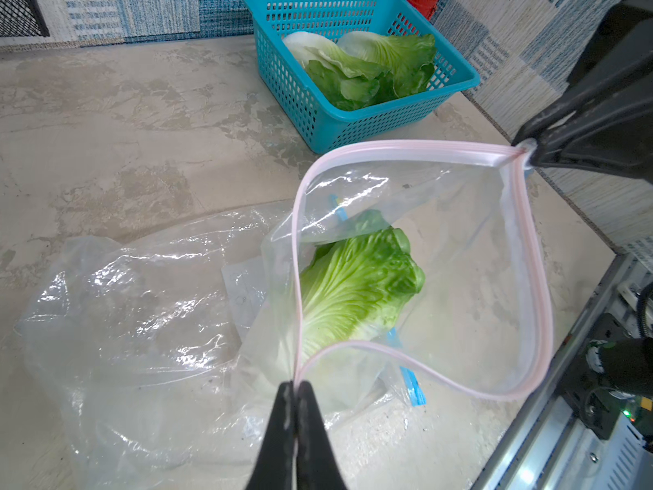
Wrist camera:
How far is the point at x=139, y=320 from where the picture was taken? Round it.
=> Around 0.25 m.
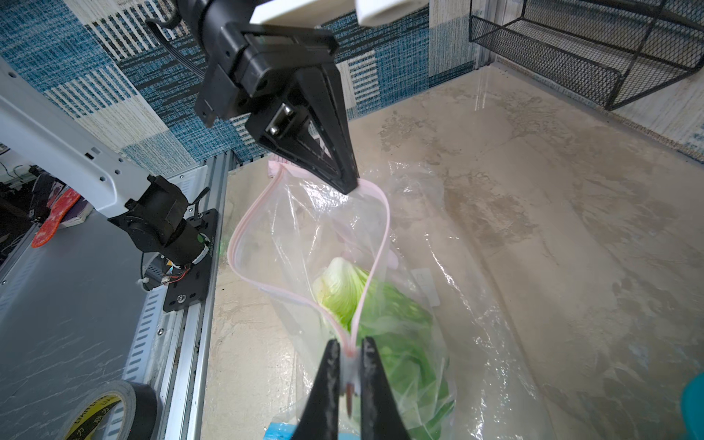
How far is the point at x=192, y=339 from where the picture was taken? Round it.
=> Around 0.37 m.
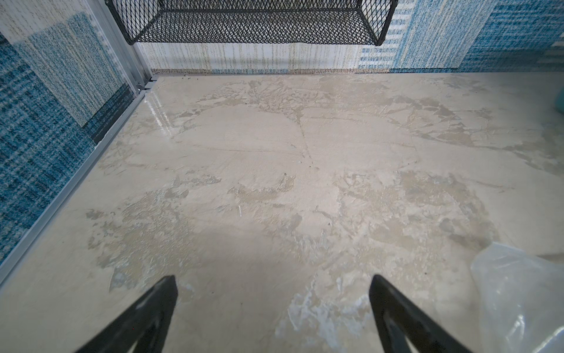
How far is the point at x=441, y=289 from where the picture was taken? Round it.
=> Around 0.15 m.
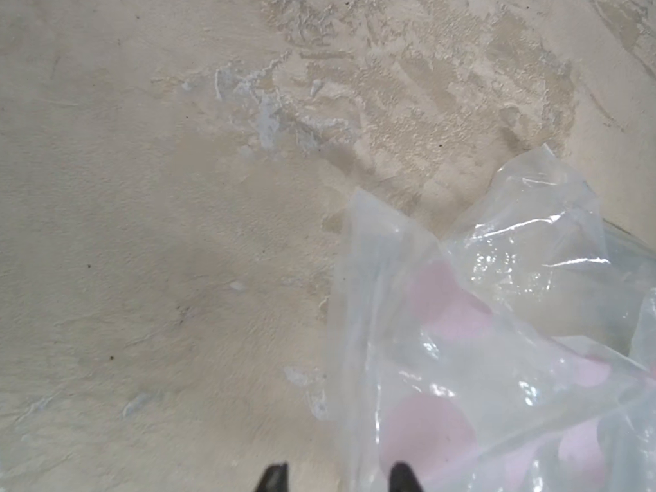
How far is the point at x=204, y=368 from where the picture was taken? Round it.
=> Around 0.17 m.
